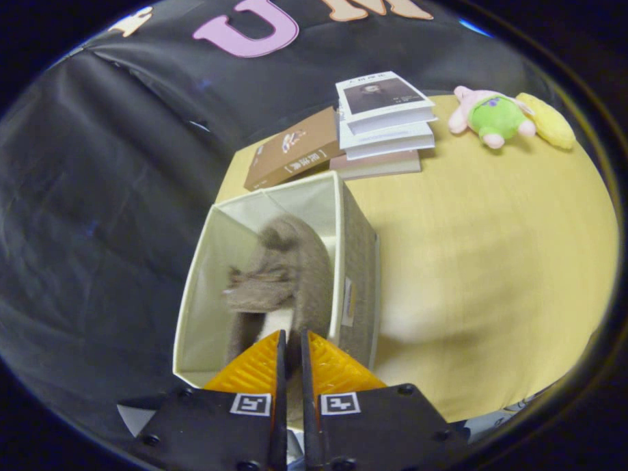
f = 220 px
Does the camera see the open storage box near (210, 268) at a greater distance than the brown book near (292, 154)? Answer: No.
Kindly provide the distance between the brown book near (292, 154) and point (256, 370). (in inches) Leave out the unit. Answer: 18.9
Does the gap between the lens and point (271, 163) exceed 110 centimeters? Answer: No.
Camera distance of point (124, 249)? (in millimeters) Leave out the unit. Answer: 520
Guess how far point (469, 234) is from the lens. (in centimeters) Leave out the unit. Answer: 28.2
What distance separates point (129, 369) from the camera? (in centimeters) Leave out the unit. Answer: 39.7
